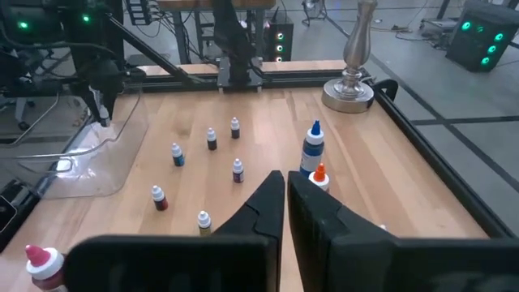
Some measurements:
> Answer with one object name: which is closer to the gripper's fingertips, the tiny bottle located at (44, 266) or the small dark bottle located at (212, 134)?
tiny bottle
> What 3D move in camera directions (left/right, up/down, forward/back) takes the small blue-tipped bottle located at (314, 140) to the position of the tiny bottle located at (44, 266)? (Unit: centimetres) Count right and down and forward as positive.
(-30.5, 12.9, -16.7)
